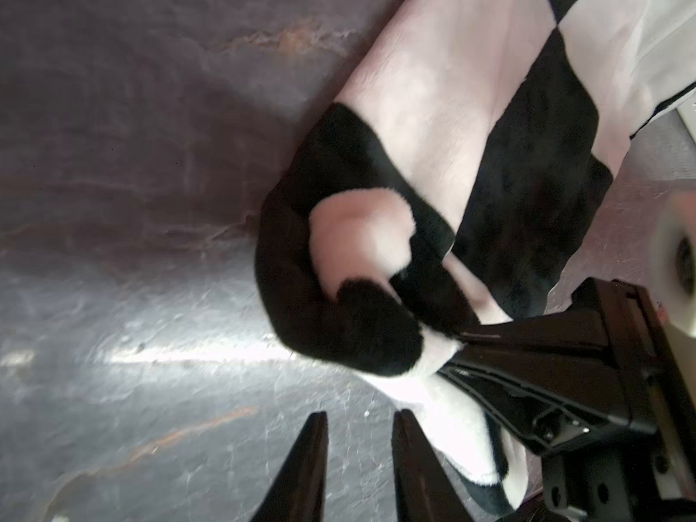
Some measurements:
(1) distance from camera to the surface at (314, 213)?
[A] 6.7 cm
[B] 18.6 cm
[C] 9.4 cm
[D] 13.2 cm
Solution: D
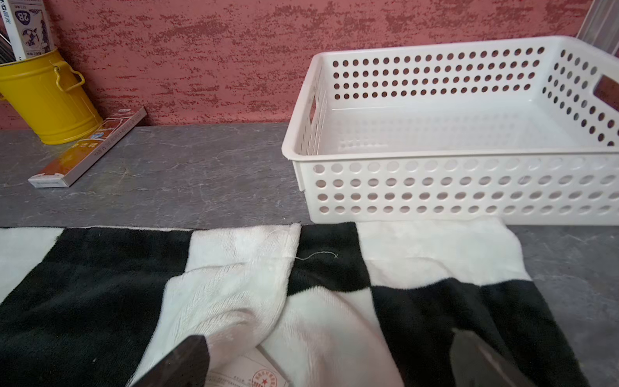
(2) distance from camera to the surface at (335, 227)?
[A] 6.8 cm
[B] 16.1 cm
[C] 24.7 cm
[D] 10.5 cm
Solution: C
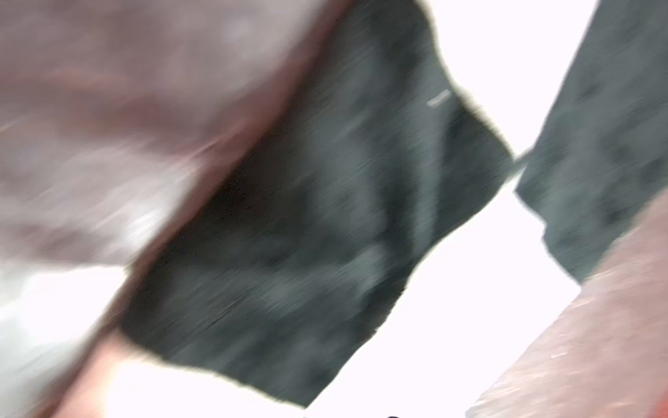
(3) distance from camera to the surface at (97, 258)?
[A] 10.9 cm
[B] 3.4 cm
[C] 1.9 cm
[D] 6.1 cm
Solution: A
